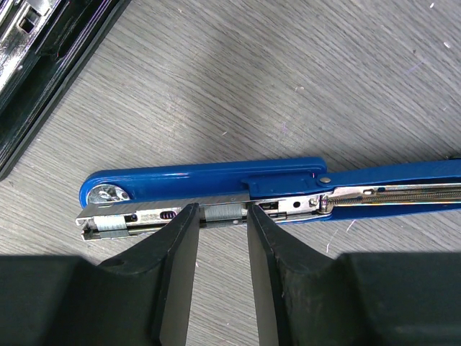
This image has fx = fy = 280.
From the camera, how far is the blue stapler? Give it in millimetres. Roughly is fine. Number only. 163
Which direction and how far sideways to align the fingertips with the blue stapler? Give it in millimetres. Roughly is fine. left: 56
